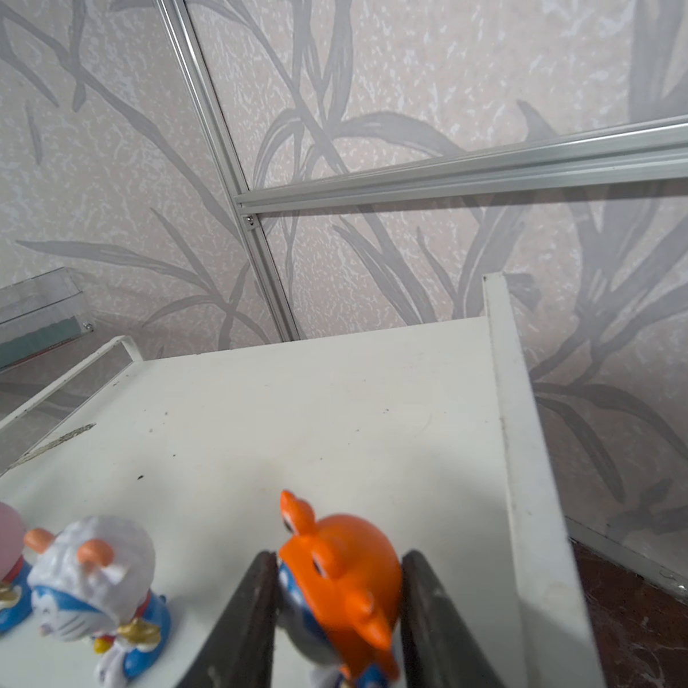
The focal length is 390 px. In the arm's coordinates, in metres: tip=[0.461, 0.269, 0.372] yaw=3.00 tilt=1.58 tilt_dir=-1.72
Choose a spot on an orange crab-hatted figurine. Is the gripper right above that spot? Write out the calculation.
Orange crab-hatted figurine: pixel (338, 569)
Where the gripper would land: (329, 568)
Gap right in the picture ~ 0.006 m
Gap up in the picture ~ -0.012 m
Picture right, in the arm's axes = (cos(yaw), sin(yaw)) = (cos(3.00), sin(3.00)) = (-0.990, 0.141)
Picture up, in the arm's axes = (-sin(yaw), cos(yaw)) = (-0.141, -0.990)
Move = gap right * picture right + gap up * picture up = 0.006 * (-0.990, 0.141) + (-0.012) * (-0.141, -0.990) = (-0.004, 0.013) m
Goal = tip + move = (0.461, 0.269) + (-0.004, 0.013) = (0.457, 0.282) m
Distance to move = sqrt((-0.004)**2 + 0.013**2) = 0.014 m
Lined up (within 0.02 m)? 0.014 < 0.02, so yes
